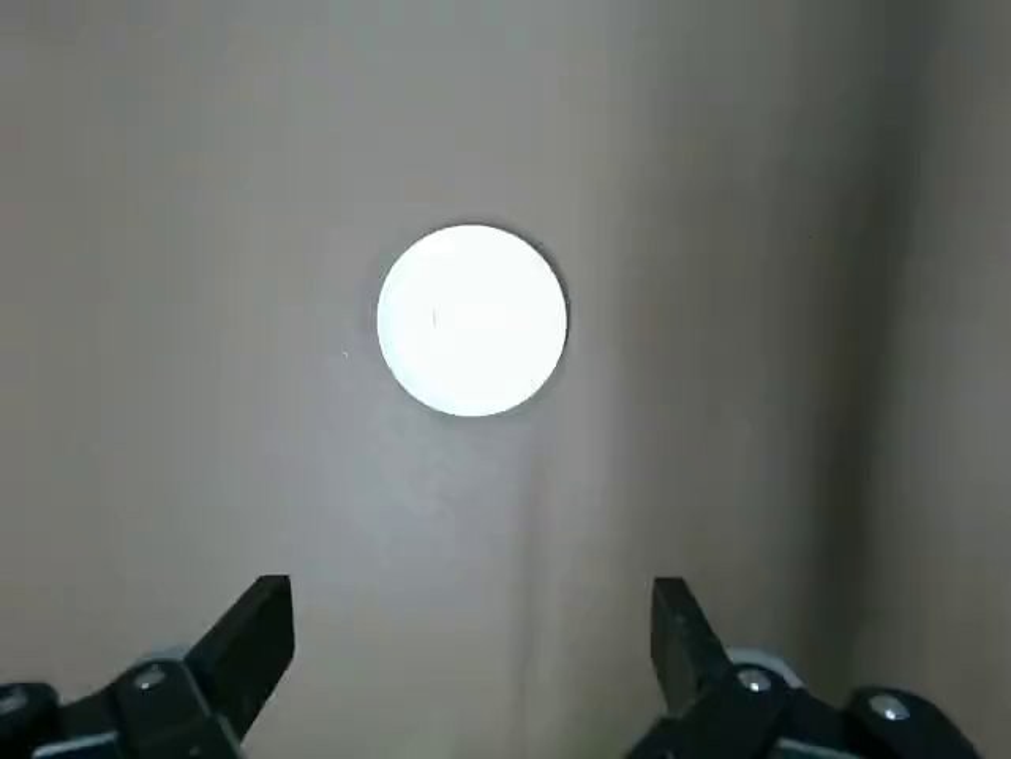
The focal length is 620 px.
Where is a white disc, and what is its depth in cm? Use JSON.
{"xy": [471, 320], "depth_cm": 61.1}
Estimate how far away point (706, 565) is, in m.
0.637
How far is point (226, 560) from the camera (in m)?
0.656
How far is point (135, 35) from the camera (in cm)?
59.3
